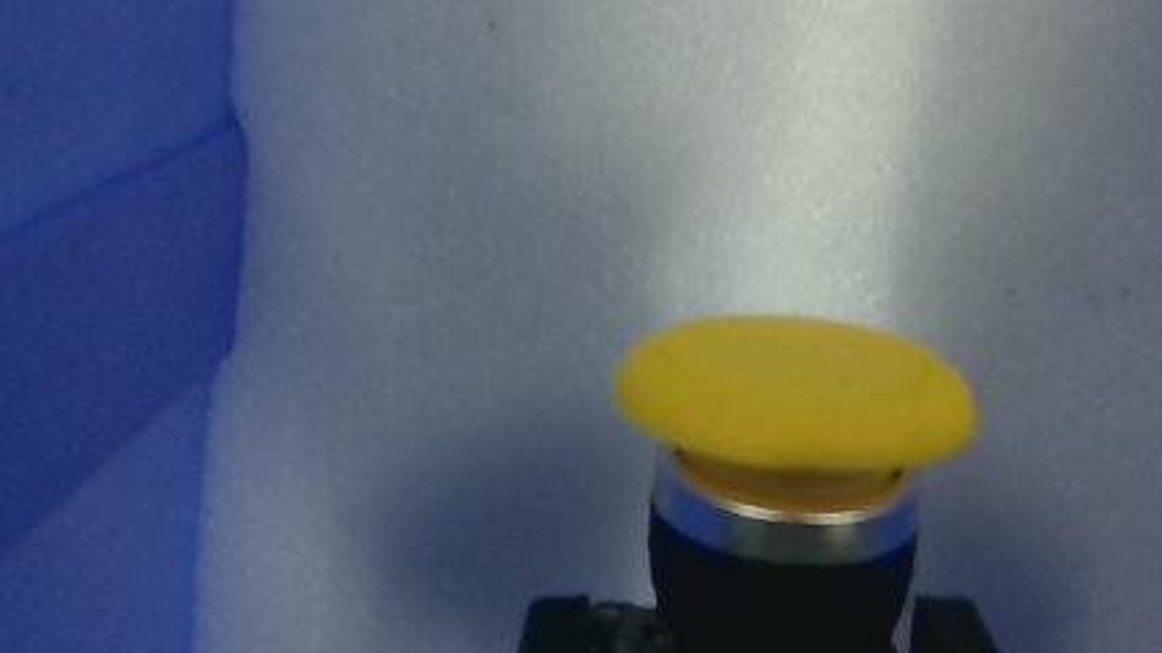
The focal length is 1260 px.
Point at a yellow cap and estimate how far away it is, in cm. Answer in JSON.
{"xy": [745, 389], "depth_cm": 15.5}
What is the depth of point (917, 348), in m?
0.179
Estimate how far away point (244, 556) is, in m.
0.186
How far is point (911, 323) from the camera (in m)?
0.181
